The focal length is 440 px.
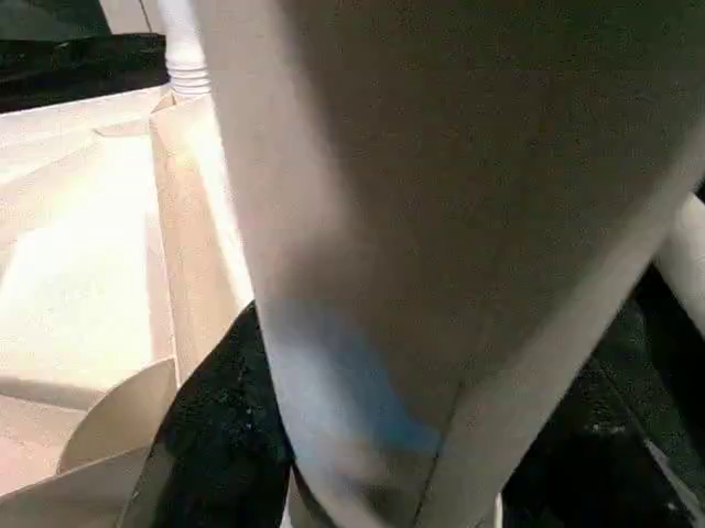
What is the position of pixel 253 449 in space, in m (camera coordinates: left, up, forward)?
(0.015, -0.028, 0.068)

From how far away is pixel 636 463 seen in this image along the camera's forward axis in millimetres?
61

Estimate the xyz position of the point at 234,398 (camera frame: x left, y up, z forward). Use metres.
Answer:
(0.018, -0.020, 0.068)

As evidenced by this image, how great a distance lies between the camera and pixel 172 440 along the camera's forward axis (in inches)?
2.43

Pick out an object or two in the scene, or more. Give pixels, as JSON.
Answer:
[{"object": "leg", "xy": [441, 220]}]

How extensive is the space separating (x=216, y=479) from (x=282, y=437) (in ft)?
0.046

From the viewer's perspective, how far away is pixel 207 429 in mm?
63

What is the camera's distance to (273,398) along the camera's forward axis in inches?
2.84

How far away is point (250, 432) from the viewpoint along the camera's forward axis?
0.067m

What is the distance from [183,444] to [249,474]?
0.012m

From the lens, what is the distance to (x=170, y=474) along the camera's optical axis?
0.190 feet

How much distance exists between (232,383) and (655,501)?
62 millimetres

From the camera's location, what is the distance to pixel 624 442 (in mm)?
62

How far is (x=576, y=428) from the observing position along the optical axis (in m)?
0.065
